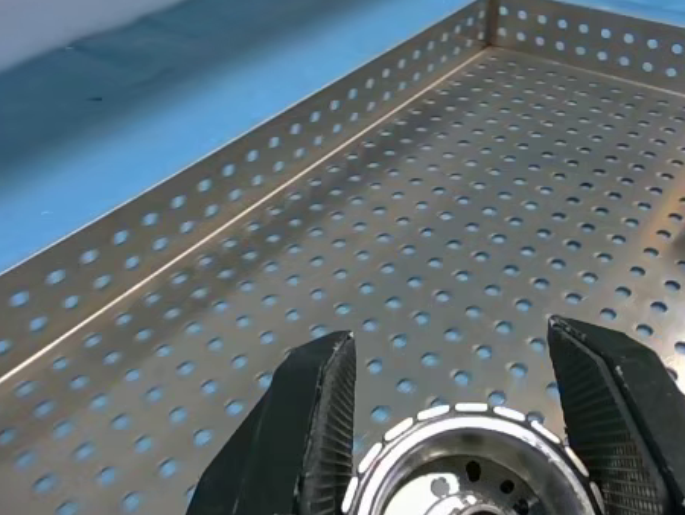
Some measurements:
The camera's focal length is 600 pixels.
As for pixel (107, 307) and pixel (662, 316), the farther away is pixel (107, 307).
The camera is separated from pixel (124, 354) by 0.25 metres.
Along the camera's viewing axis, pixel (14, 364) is 0.25 metres out.
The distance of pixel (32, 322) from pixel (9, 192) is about 0.13 metres.
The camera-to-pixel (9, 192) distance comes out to 0.36 metres.
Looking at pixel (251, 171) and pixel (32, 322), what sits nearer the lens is pixel (32, 322).
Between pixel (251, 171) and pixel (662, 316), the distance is 0.20 metres.
